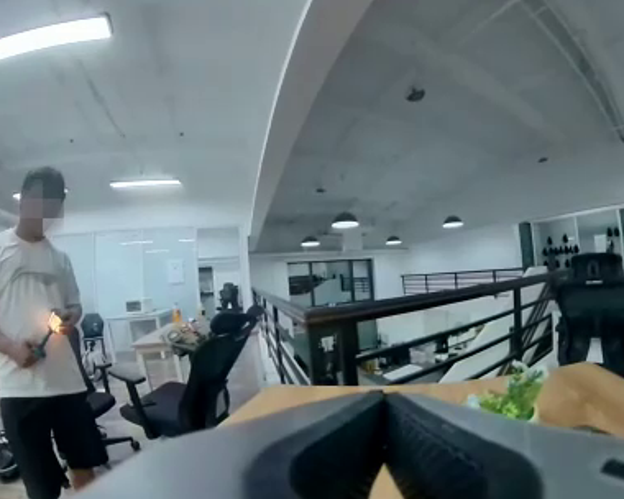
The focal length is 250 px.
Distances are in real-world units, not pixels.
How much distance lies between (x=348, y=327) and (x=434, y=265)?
19.500ft

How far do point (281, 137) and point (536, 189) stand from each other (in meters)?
5.803

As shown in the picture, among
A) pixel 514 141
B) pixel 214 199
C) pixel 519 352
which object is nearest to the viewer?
pixel 519 352

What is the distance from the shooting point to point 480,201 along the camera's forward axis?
5.214 m

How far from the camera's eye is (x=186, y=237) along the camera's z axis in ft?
15.924

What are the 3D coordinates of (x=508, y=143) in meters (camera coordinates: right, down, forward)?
(3.614, -2.194, 3.610)

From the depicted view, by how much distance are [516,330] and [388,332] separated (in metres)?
7.267

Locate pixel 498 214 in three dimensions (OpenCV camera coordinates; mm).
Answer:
(4430, -966, 4856)

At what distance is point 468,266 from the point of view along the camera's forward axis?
5509mm

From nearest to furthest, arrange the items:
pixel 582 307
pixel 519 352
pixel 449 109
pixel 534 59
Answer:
pixel 582 307 < pixel 519 352 < pixel 534 59 < pixel 449 109

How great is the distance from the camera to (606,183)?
2810 millimetres

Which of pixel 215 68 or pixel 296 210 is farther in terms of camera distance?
pixel 296 210

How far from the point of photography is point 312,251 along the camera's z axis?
6.786 meters

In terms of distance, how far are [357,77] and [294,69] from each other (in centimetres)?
206.4

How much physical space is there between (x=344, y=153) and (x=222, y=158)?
7.475 feet

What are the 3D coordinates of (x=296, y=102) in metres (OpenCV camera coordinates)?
(-0.127, -0.859, 1.396)

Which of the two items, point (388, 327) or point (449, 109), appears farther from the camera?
point (388, 327)

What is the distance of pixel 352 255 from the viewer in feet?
22.497

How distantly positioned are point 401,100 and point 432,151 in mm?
1660

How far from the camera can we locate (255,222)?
421.9cm

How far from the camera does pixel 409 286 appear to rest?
21.094 feet

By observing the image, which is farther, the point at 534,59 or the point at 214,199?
the point at 214,199

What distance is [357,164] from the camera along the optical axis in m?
4.908
